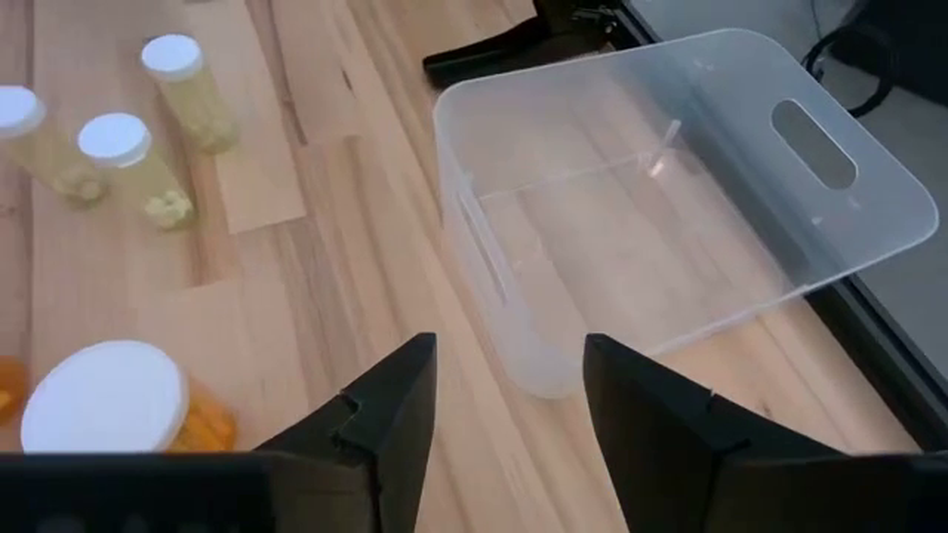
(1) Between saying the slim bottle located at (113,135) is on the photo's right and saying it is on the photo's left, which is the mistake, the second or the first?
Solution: the first
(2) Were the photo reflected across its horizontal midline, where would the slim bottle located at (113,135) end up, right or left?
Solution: left
